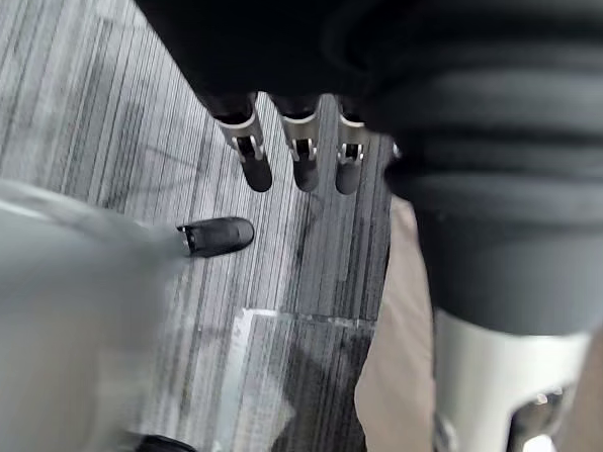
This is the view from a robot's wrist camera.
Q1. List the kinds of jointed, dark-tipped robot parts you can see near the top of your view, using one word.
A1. Fingers

Q2. Find the depth of the point at x=310, y=379. Roughly is fine. Don't use digits.
A2. Sixty centimetres.

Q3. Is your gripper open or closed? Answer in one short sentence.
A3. My gripper is open.

Q4. Give me the range from the camera to the point at x=179, y=324. Roughly is fine. Don't use digits.
A4. Fifty-seven centimetres.

Q5. Is the striped floor at x=107, y=113 located more distant from the camera compared to the point at x=533, y=412? (yes/no)
A5. Yes.

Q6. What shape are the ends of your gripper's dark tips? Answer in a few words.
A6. Smooth and rounded

